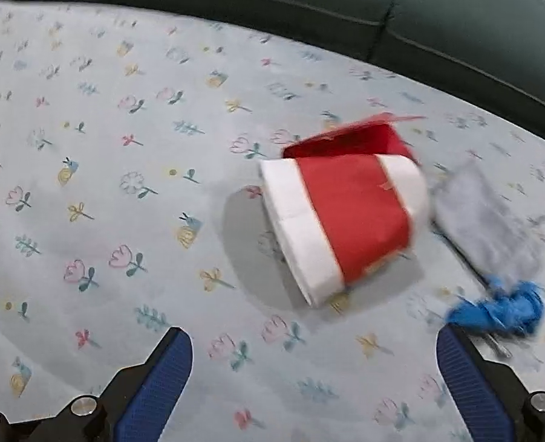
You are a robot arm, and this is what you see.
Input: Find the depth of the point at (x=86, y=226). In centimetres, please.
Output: 21.2 cm.
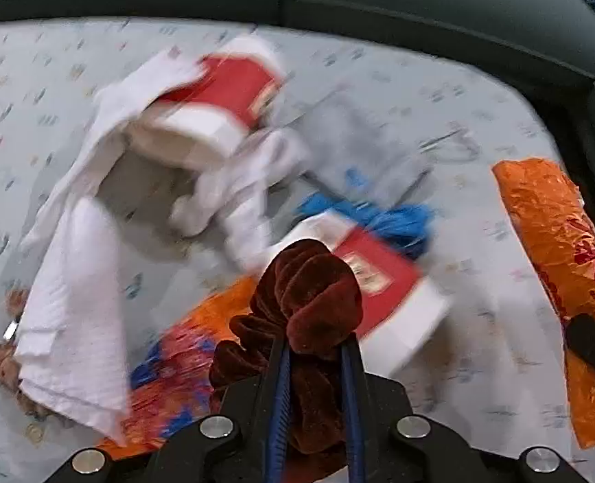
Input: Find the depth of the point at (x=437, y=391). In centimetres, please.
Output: 22.0 cm.
